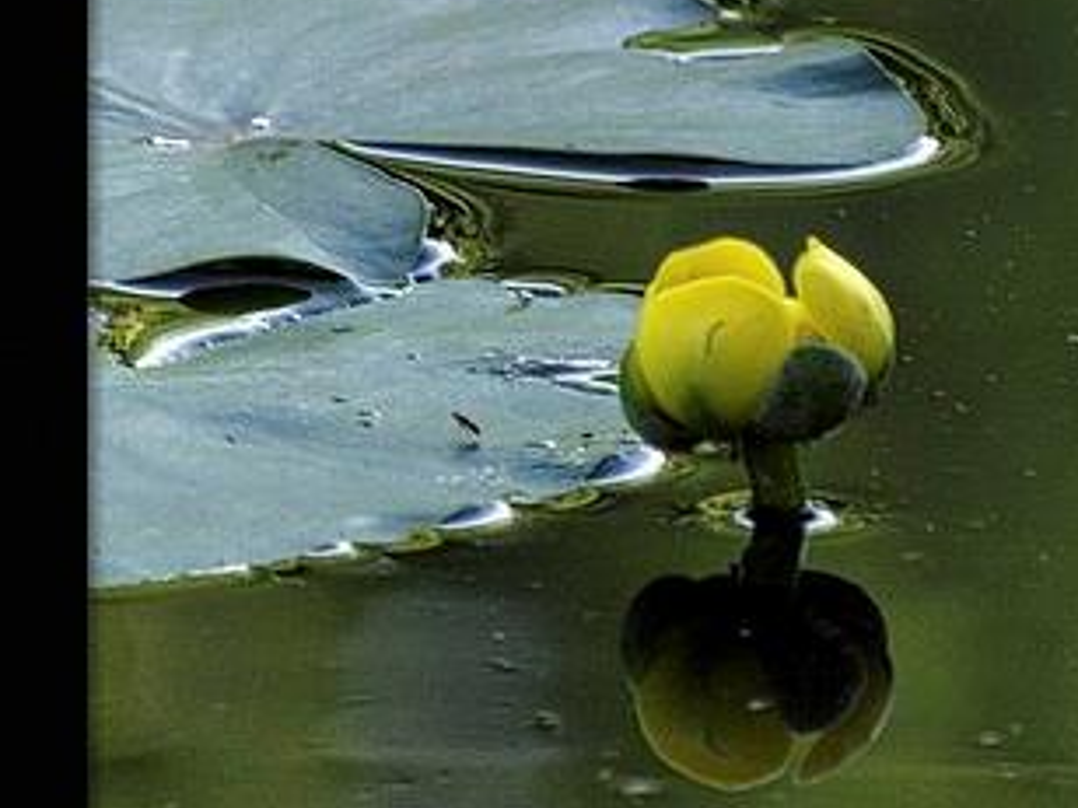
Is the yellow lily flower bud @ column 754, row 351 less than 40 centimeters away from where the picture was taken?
no
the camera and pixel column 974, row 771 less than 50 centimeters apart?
no
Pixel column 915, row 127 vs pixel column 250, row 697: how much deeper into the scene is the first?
about 12.8 centimeters
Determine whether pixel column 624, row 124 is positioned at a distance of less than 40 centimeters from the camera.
no
